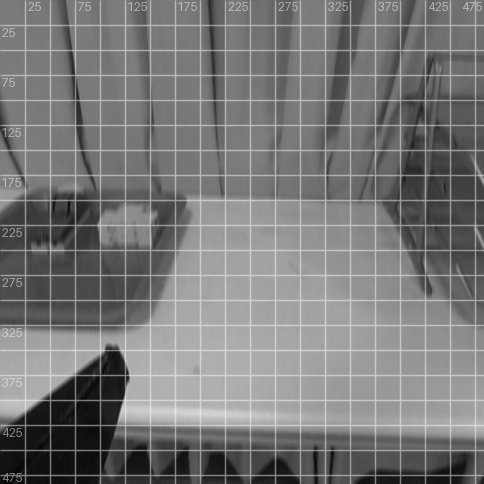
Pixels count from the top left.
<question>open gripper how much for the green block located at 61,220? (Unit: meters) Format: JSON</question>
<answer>{"result_m": 0.049}</answer>
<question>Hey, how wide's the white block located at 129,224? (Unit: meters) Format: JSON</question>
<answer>{"result_m": 0.084}</answer>
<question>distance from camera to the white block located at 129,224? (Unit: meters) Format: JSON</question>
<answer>{"result_m": 0.641}</answer>
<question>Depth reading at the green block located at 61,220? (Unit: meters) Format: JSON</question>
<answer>{"result_m": 0.649}</answer>
